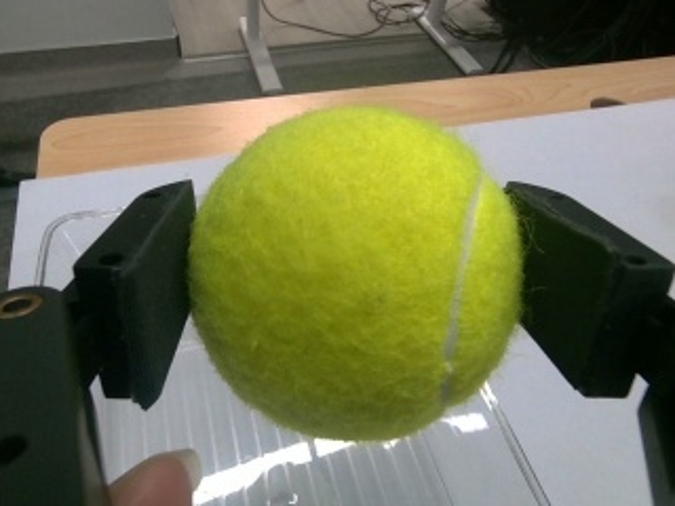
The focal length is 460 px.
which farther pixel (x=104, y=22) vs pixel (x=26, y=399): pixel (x=104, y=22)
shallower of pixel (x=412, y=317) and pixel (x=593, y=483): pixel (x=412, y=317)
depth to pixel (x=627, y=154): 0.41 m
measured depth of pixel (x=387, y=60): 1.82 m
